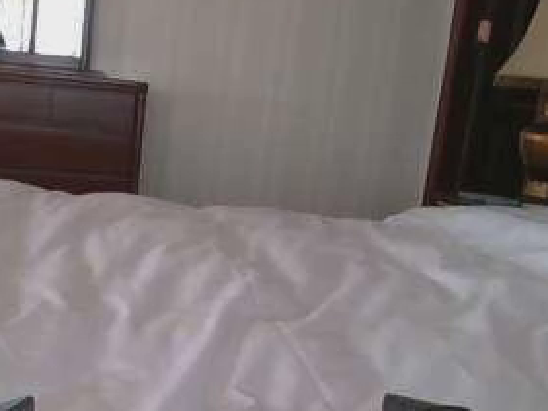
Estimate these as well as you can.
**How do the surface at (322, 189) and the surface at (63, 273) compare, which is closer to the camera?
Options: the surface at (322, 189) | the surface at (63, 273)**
the surface at (63, 273)

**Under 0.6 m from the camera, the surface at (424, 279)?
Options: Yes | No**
No

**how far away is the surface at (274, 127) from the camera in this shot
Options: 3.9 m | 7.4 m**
3.9 m

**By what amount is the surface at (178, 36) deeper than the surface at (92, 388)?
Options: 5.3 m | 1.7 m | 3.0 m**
3.0 m

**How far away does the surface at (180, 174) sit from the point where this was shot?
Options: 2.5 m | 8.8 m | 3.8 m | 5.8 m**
3.8 m

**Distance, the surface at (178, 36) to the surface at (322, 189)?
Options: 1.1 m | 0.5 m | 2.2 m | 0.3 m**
1.1 m

